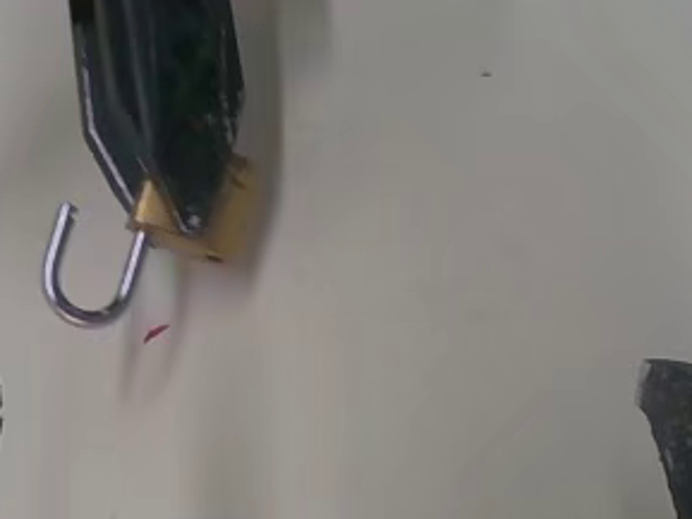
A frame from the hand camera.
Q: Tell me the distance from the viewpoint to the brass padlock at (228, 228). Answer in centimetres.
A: ~20.0 cm.
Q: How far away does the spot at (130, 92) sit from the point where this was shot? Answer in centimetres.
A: ~17.4 cm.
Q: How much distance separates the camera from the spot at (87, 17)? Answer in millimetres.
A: ~187 mm.
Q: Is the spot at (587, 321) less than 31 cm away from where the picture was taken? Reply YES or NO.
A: YES.
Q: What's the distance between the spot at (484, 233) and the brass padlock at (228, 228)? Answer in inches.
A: ~2.1 in.
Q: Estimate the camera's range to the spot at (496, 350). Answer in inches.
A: ~6.7 in.
